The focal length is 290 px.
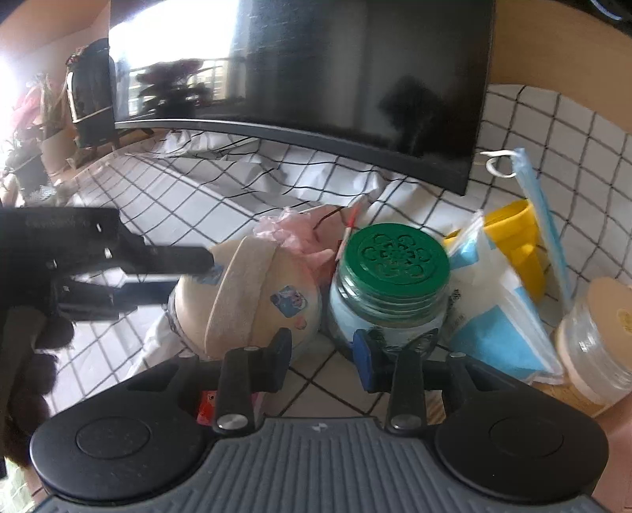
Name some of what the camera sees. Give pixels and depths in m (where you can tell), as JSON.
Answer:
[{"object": "pink soft cloth", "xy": [292, 232]}, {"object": "tan lid", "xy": [612, 309]}, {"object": "dark monitor", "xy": [316, 78], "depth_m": 0.226}, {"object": "yellow cup", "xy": [517, 236], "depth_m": 0.186}, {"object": "blue-and-white packet", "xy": [494, 307], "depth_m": 0.153}, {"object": "green-lidded jar", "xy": [391, 283], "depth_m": 0.146}]

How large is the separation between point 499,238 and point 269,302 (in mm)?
162

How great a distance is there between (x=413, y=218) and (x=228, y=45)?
0.290 m

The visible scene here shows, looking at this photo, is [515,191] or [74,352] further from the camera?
[515,191]

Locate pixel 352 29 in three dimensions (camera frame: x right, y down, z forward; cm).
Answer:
(2.4, -20.4, 17.9)

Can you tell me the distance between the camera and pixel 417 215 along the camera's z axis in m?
0.262

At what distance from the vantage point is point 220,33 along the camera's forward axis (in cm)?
25.1

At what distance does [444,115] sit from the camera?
0.179m

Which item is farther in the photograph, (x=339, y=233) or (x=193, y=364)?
(x=339, y=233)

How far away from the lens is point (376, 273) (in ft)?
0.489

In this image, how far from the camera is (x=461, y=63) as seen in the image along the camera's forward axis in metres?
0.149

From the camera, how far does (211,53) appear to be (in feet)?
0.902

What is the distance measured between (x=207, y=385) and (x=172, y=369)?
12 mm

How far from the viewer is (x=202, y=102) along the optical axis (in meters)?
0.329

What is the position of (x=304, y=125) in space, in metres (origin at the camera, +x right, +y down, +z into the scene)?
(-0.018, -0.150, 0.262)

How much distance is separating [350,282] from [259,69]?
25.9 centimetres

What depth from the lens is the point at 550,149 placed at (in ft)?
0.699

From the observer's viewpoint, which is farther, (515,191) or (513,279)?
(515,191)
